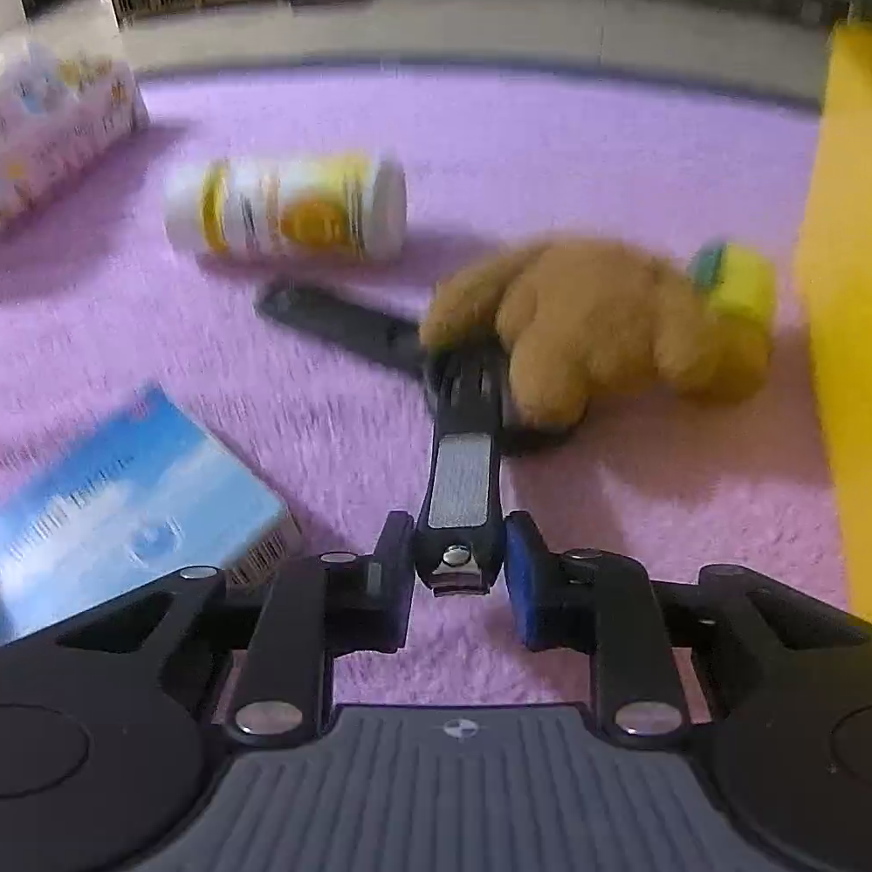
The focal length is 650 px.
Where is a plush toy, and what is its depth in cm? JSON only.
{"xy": [588, 321], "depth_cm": 19.5}
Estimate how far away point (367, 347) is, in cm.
23.8
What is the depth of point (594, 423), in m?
0.219
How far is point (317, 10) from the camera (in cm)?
185.8
